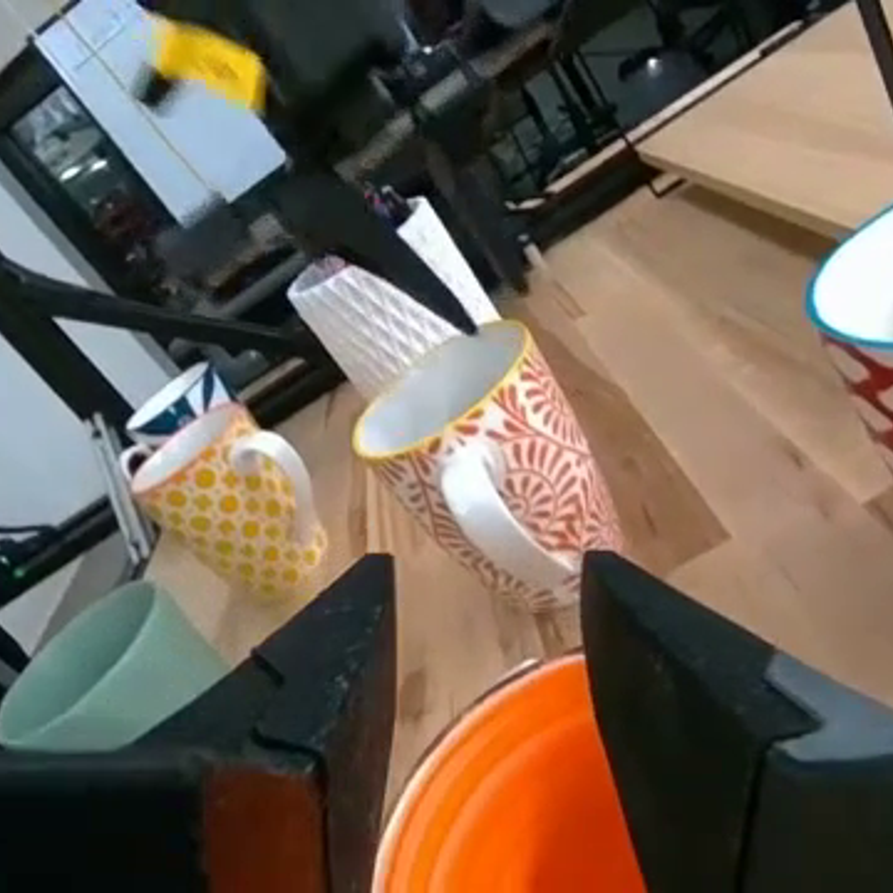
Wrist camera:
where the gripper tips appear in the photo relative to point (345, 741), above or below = above
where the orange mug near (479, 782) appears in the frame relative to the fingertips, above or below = below
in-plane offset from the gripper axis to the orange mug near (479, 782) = right: 2 mm; down: 74 mm
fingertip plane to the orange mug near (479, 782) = 43 mm
